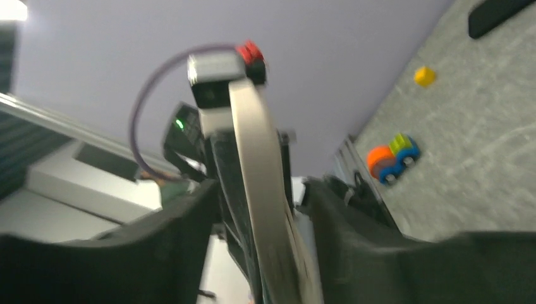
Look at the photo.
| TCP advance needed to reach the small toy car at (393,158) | 23.2 cm |
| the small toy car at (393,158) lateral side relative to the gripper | right |
